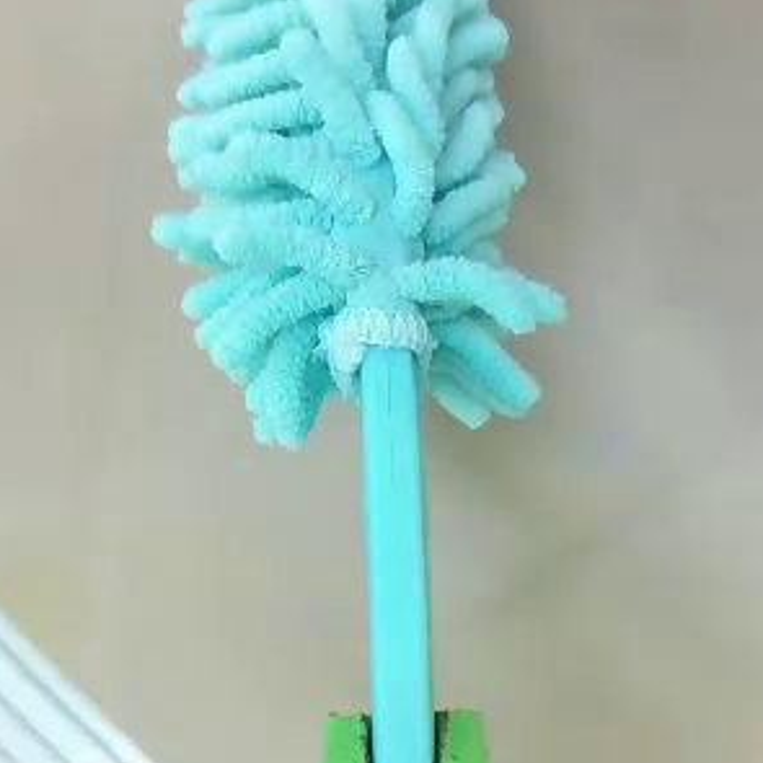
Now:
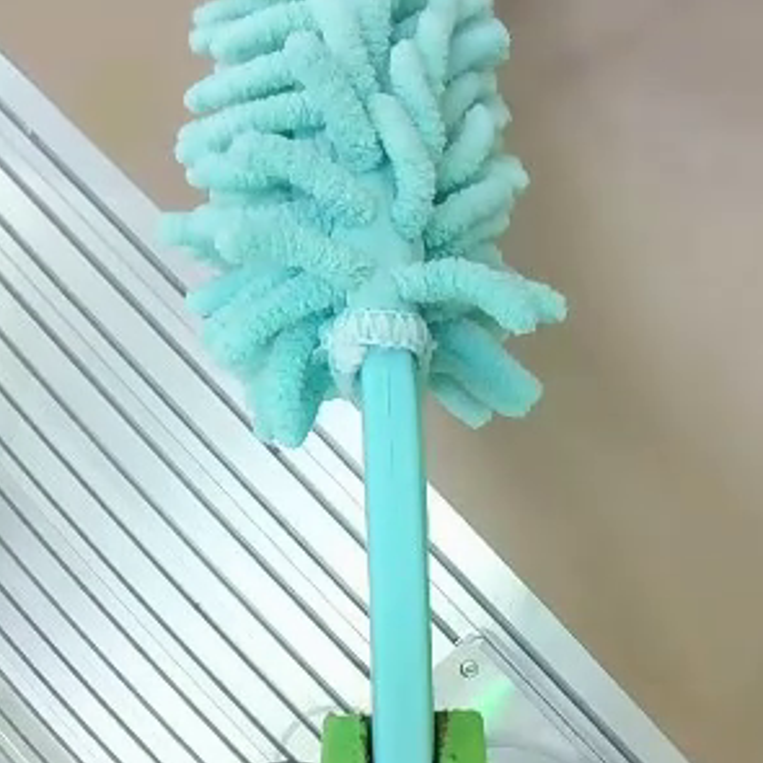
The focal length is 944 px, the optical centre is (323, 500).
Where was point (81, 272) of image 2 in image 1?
[10, 672]
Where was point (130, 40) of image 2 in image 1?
[38, 507]
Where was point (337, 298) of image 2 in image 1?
moved
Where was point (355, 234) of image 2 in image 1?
moved
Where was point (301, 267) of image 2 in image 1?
moved
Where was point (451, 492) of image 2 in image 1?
out of view
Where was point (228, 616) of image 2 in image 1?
out of view
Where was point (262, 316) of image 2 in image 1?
moved
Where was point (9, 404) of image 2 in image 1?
out of view
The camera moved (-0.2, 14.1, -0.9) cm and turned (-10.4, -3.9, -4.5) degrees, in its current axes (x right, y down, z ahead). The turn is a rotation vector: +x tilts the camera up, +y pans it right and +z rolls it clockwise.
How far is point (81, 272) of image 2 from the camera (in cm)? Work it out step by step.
Same point in image 1: (10, 672)
Lens distortion: too large to triangulate
Estimated depth ≈ 60.6 cm
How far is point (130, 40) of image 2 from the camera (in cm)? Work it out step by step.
Same point in image 1: (38, 507)
Lens distortion: too large to triangulate
Estimated depth ≈ 40.7 cm
